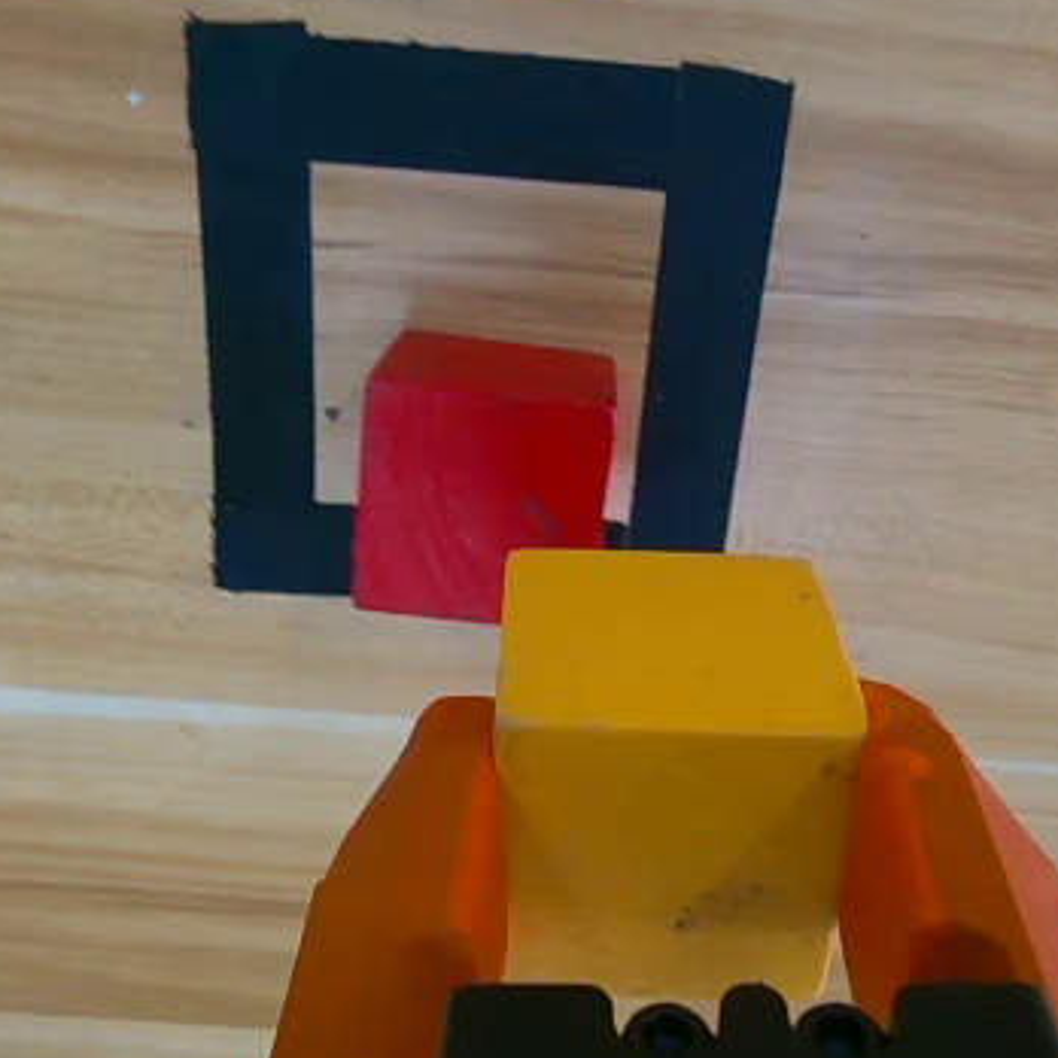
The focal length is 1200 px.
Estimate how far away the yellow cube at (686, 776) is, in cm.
12.6
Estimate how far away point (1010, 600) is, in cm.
24.6
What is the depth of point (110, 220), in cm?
20.9
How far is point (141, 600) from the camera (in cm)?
24.2
